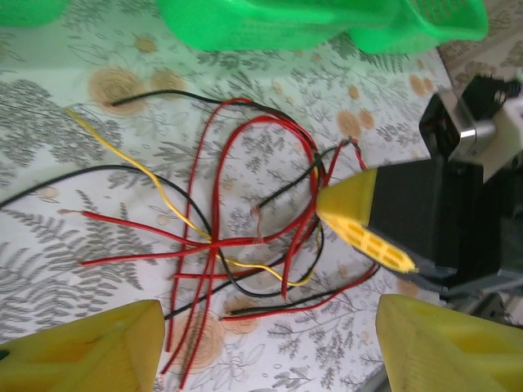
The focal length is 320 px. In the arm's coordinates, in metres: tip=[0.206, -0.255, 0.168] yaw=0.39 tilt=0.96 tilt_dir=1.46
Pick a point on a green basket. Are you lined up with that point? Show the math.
Green basket: at (209, 24)
Where the gripper would land, going straight down: (142, 314)
Gap right in the picture ≈ 0.011 m
Gap up in the picture ≈ 0.209 m
Picture right, in the arm's axes = (cos(yaw), sin(yaw)) = (cos(0.39), sin(0.39)) = (0.925, 0.380)
Picture up, in the arm's axes = (-sin(yaw), cos(yaw)) = (-0.380, 0.925)
Move = gap right × picture right + gap up × picture up = 0.011 × (0.925, 0.380) + 0.209 × (-0.380, 0.925) = (-0.069, 0.198) m
Goal = tip + move = (0.206, -0.255) + (-0.069, 0.198) = (0.137, -0.057) m
Distance to move = √((-0.069)² + 0.198²) = 0.210 m
Lined up (within 0.02 m)? 0.210 ≥ 0.02, so no
